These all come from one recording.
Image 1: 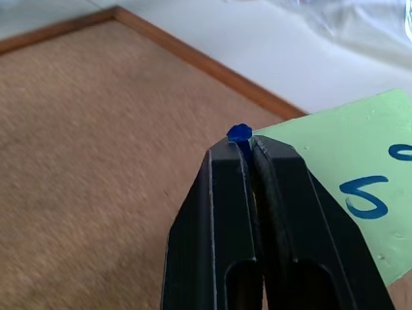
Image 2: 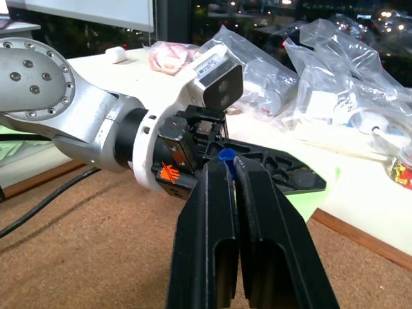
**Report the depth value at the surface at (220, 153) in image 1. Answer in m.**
0.086 meters

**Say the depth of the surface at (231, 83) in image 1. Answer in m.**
0.298 meters

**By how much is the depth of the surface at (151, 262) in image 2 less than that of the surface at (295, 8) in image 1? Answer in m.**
0.230 meters

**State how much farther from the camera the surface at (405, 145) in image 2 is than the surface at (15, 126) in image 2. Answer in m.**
0.192 meters

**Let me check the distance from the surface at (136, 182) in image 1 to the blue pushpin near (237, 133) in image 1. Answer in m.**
0.129 meters

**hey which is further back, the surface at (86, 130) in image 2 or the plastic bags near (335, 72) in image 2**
The plastic bags near (335, 72) in image 2

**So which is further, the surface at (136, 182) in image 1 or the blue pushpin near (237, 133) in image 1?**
The surface at (136, 182) in image 1

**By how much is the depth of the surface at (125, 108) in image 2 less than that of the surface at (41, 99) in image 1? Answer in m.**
0.070 meters

